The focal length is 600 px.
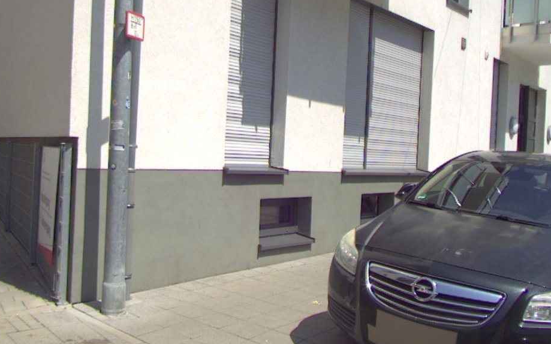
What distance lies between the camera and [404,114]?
1017 centimetres

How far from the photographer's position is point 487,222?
425 centimetres

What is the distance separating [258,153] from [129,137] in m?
2.58

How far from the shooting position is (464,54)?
11742 mm

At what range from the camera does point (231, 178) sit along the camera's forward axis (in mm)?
6433

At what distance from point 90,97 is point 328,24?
3873 millimetres

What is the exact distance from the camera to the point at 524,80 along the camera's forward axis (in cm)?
1549

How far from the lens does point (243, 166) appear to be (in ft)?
22.3

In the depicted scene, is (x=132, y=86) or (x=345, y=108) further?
(x=345, y=108)

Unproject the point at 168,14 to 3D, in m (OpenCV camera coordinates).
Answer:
(-1.02, -1.45, 5.57)

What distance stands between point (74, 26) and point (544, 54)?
12.9 metres

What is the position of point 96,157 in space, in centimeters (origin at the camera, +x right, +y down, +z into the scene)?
(-154, -12, 498)

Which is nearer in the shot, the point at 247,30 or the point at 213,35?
the point at 213,35

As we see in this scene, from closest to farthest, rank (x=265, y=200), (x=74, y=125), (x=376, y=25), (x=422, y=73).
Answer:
(x=74, y=125) < (x=265, y=200) < (x=376, y=25) < (x=422, y=73)

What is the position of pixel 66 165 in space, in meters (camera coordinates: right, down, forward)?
(-1.74, -0.05, 4.78)

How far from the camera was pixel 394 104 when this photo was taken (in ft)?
32.3

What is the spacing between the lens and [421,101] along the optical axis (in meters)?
10.7

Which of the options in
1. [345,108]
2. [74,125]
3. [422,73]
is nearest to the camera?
[74,125]

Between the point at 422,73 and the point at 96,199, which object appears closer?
the point at 96,199

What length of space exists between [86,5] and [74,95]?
746 mm

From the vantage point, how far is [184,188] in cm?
585

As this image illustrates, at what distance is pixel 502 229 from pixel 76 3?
11.8 feet

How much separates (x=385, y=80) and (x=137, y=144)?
5.43 m
